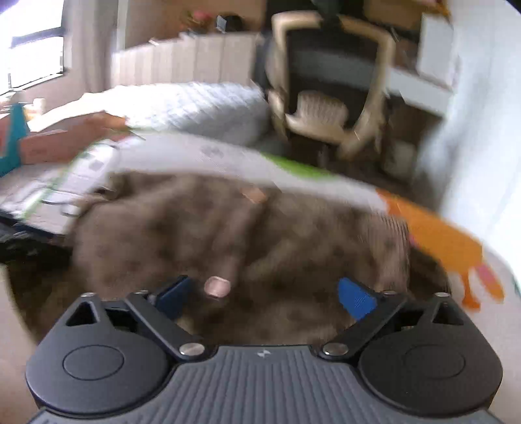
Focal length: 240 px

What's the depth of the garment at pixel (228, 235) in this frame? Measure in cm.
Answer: 16.5 centimeters
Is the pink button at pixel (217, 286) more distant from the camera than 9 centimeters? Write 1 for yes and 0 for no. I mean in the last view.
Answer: 1
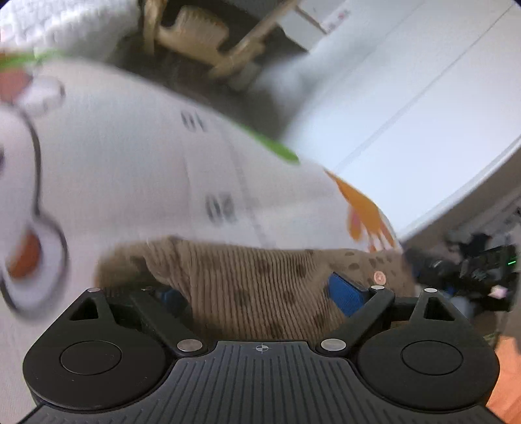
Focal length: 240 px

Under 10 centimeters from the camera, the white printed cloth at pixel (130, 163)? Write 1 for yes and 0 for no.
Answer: 0
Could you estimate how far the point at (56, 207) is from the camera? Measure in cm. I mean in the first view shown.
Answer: 23.5 centimeters
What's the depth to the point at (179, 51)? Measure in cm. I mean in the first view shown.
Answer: 116.4 centimeters
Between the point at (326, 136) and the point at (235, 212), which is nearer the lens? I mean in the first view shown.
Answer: the point at (235, 212)
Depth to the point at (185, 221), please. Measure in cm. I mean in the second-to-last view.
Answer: 17.3 centimeters
